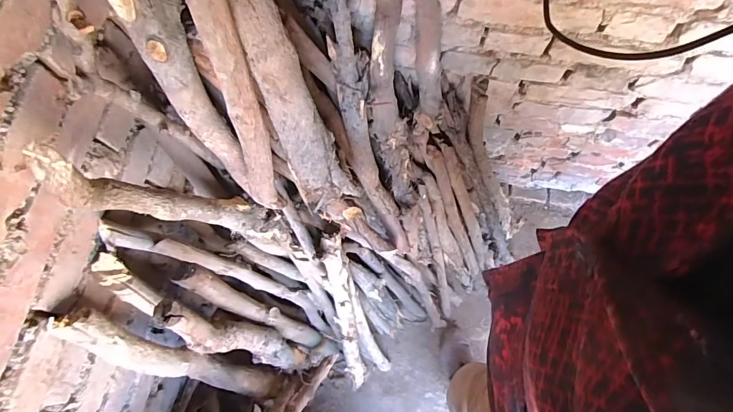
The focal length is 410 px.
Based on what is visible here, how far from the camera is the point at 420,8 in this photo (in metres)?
0.665

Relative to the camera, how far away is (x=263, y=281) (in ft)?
2.847

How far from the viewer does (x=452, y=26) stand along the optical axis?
2.430 feet

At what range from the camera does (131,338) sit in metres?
0.601

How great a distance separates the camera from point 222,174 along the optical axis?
73.3 centimetres

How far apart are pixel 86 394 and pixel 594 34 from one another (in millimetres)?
989

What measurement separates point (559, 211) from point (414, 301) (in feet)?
1.858

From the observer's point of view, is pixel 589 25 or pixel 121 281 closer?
pixel 121 281

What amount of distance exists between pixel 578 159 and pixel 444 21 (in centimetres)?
61.5

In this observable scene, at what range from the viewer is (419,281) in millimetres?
1068

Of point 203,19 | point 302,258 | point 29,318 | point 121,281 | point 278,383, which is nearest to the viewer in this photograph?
point 203,19

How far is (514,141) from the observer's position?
107.4cm

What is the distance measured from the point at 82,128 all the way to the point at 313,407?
85.1 centimetres

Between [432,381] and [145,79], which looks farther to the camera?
[432,381]

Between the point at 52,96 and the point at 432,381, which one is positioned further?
the point at 432,381

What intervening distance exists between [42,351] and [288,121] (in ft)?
1.381

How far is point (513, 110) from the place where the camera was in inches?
37.19

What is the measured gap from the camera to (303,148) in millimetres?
596

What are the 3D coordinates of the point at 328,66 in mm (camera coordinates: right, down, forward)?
(-66, -241, 708)

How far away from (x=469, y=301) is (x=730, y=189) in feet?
3.534

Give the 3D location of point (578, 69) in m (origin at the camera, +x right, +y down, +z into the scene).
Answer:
(0.406, -0.260, 0.783)

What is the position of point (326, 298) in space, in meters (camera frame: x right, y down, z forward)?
(-0.095, 0.220, 0.979)

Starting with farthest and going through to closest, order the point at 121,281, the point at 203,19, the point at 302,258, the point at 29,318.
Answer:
the point at 302,258
the point at 121,281
the point at 29,318
the point at 203,19
